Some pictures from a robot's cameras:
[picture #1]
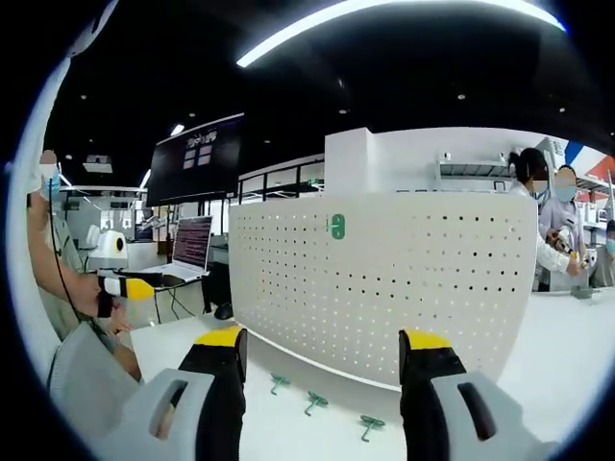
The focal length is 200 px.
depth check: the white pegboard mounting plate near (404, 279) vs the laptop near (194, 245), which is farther the laptop
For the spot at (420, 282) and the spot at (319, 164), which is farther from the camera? I think the spot at (319, 164).
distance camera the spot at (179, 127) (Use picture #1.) That's 2.29 m.
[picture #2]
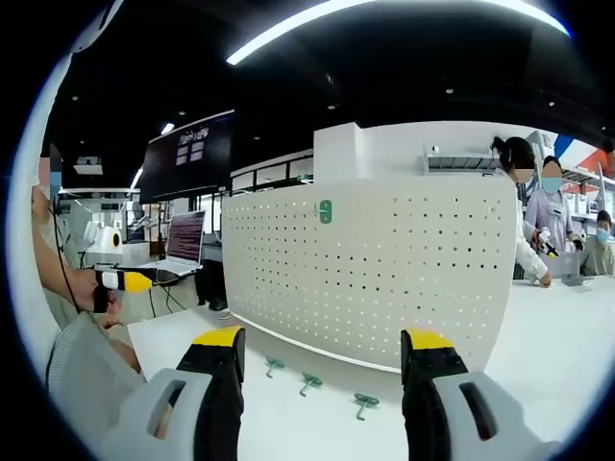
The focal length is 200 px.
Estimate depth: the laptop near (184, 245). It's roughly 0.79 m from the lens.
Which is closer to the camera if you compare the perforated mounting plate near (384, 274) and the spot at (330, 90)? It looks like the perforated mounting plate near (384, 274) is nearer.
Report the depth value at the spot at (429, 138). Maybe 2.31 m.
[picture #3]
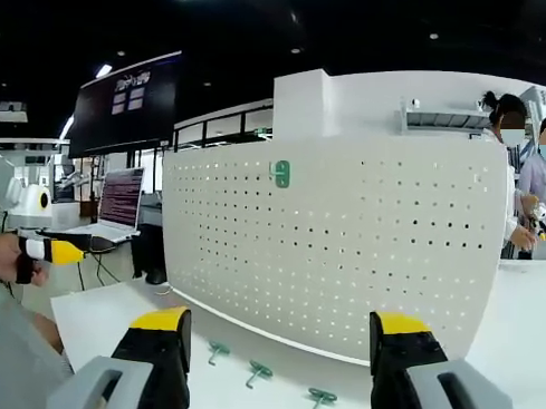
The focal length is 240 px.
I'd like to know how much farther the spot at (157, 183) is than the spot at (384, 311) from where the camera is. It's 4.93 m farther away.
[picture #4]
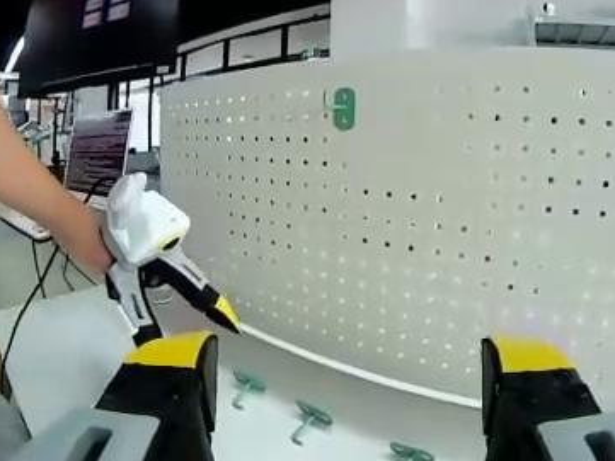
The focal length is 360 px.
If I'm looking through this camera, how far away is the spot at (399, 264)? Its depth is about 0.36 m.
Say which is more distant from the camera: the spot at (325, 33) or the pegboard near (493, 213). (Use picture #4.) My answer is the spot at (325, 33).
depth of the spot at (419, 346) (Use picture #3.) Approximately 0.07 m.
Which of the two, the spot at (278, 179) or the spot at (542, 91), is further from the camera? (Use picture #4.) The spot at (278, 179) is further.
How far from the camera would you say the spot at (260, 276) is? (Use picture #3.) About 0.42 m from the camera.
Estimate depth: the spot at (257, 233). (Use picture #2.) 0.49 m from the camera.
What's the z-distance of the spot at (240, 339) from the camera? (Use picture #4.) Estimated at 0.51 m.
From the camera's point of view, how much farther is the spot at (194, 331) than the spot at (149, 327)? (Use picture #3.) by 0.34 m
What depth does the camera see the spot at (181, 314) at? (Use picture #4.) 0.57 m or so.
